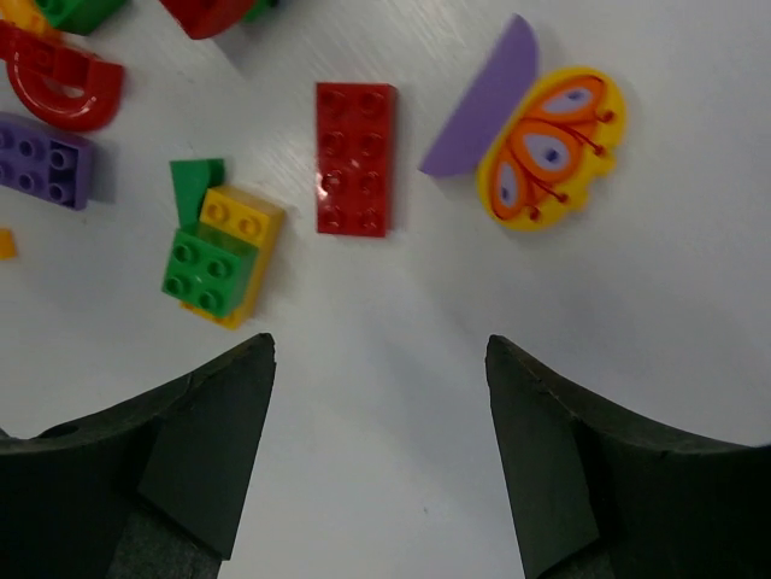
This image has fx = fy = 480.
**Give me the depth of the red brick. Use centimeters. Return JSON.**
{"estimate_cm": 19.9}

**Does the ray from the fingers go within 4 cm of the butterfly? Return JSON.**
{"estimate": false}

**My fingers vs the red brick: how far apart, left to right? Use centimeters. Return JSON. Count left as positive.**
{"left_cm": 1.2}

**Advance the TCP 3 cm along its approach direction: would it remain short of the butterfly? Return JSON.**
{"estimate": true}

